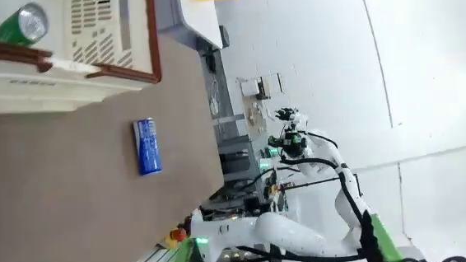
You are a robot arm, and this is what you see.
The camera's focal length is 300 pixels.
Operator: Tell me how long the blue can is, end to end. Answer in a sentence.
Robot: I'd guess 5.1 in.
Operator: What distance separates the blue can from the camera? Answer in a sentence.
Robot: It's 26.3 in away.
